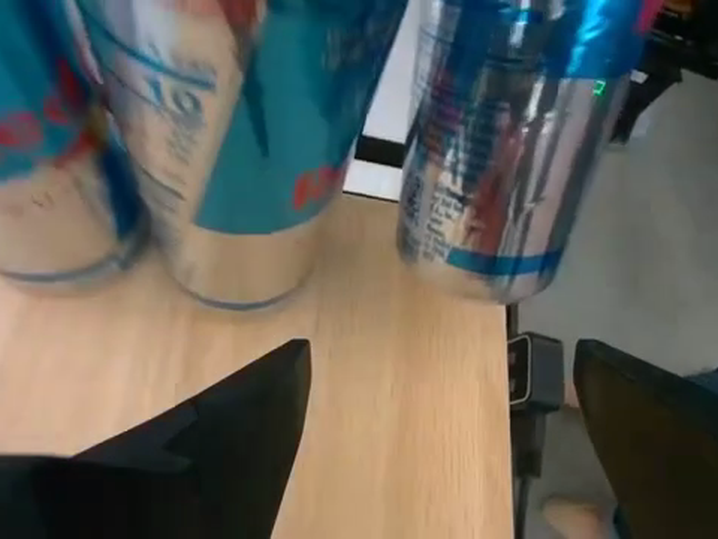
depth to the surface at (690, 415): 6.6 centimetres
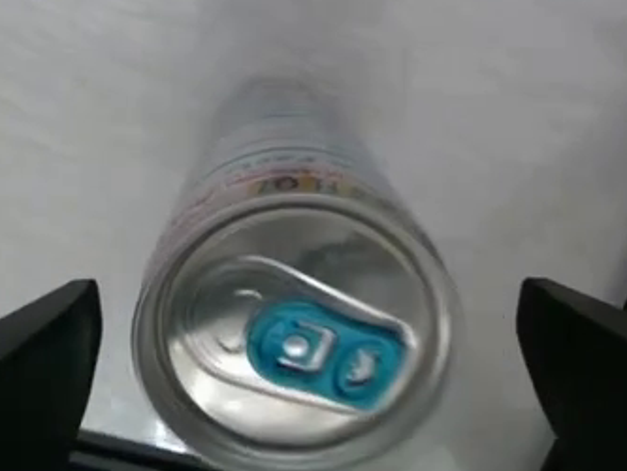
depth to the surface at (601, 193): 23.2 centimetres
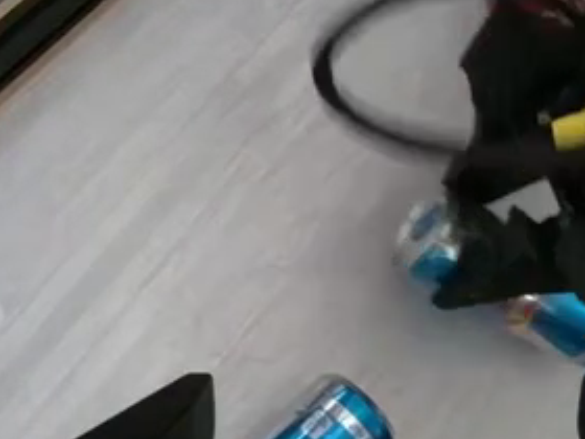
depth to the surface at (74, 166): 37.2 centimetres
